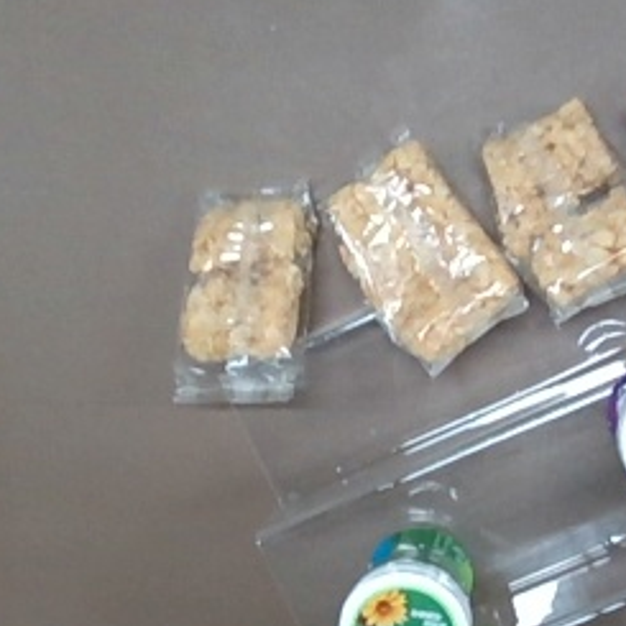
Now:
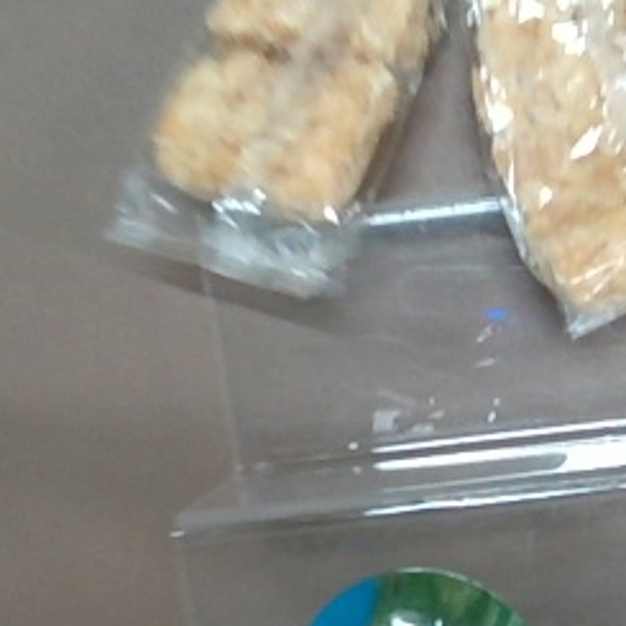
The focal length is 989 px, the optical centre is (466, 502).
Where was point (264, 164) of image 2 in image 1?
[243, 338]
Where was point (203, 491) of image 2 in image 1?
[265, 520]
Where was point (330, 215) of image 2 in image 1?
[286, 353]
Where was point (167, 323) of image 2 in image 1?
[216, 431]
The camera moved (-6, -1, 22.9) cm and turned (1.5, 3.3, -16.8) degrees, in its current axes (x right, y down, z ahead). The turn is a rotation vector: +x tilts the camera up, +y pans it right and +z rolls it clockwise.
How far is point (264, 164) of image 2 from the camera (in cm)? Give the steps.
Match in image 1: (243, 338)
Lens distortion: small
Without the rotation = (243, 338) rotated by (-1.5, -3.3, 16.8) degrees = (238, 296)
Parallax in y = 296 - 164 = 132 px
Pixels from centre = 296 - 502 = -206 px
Depth = (focal length * move down - pixels from centre * move ahead) / parallax = (989 * (-1) - (-206) * 22.9) / 132 = (-989 - (-4717.4)) / 132 = 3728.4 / 132 = 28.2 cm
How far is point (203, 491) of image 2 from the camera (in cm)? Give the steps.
Match in image 1: (265, 520)
Lens distortion: small
Without the rotation = (265, 520) rotated by (-1.5, -3.3, 16.8) degrees = (205, 478)
Parallax in y = 478 - 491 = -13 px
Pixels from centre = 478 - 502 = -24 px
Depth = (focal length * move down - pixels from centre * move ahead) / parallax = (989 * (-1) - (-24) * 22.9) / (-13) = (-989 - (-549.6)) / (-13) = -439.4 / (-13) = 33.8 cm
